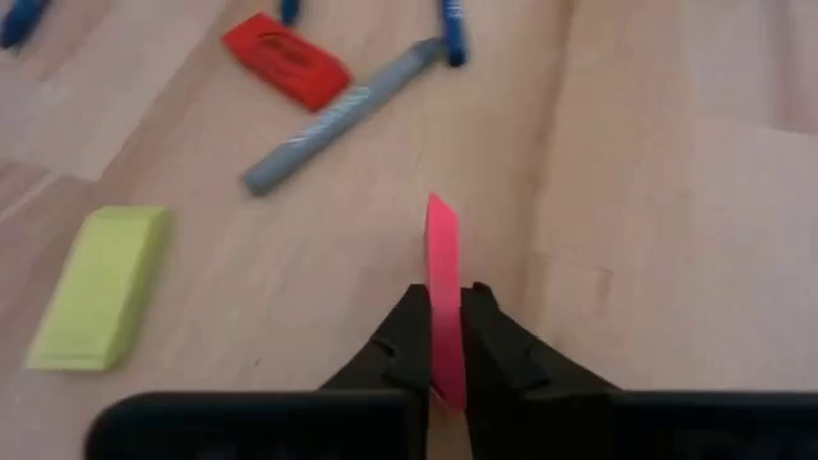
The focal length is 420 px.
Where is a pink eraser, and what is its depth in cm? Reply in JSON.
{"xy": [441, 217], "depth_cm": 10.8}
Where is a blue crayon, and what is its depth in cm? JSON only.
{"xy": [455, 40], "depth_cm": 14.6}
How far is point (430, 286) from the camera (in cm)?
9.8
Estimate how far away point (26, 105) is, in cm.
14.5
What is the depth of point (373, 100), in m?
0.140
